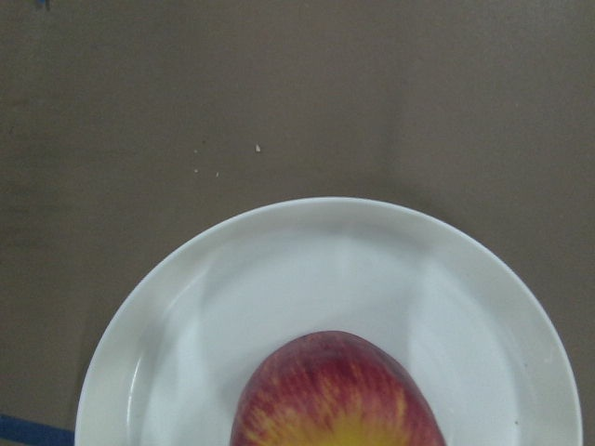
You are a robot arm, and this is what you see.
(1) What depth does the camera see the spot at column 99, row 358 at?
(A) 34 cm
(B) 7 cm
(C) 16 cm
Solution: (C) 16 cm
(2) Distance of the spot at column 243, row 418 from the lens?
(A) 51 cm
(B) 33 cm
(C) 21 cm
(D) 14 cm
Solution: (D) 14 cm
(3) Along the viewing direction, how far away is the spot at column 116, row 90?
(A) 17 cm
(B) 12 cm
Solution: (A) 17 cm
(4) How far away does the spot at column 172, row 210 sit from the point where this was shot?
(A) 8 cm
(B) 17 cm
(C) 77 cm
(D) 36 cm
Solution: (B) 17 cm
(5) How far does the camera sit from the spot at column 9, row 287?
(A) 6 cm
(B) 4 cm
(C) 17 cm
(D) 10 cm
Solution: (C) 17 cm
